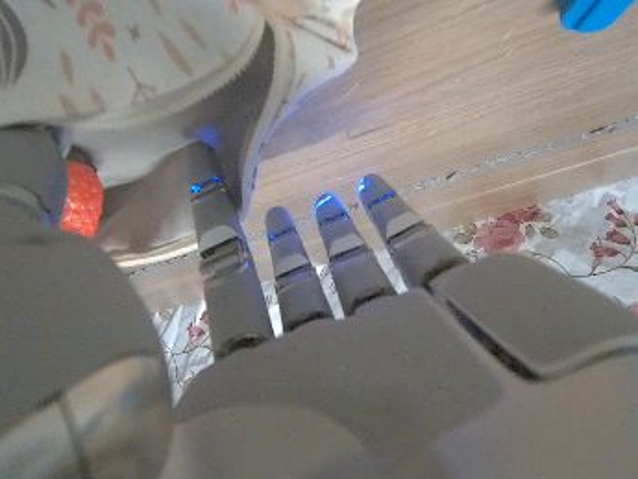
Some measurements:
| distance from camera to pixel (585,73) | 23.1 cm |
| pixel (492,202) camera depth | 49.0 cm |
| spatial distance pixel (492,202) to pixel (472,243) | 10.4 cm |
